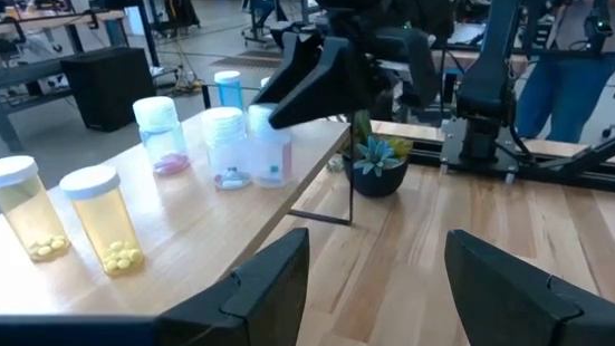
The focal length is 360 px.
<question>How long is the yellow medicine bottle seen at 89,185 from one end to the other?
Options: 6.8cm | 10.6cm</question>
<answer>6.8cm</answer>
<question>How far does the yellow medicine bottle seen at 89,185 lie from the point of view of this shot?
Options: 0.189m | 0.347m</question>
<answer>0.189m</answer>
